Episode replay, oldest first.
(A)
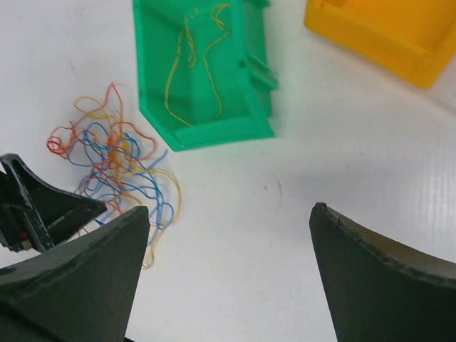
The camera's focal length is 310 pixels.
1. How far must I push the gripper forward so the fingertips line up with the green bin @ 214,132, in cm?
14.9 centimeters
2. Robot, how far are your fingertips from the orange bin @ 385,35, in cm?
18.8 centimeters
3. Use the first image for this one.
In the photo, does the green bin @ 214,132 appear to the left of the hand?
yep
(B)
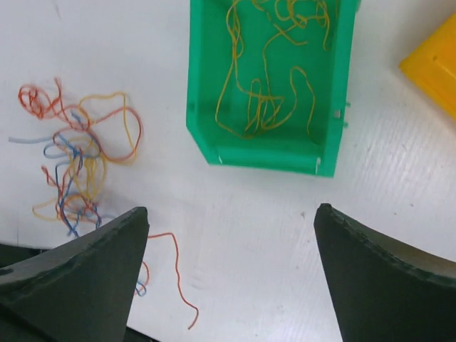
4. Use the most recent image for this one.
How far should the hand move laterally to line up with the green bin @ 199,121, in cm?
2.4 centimeters to the left
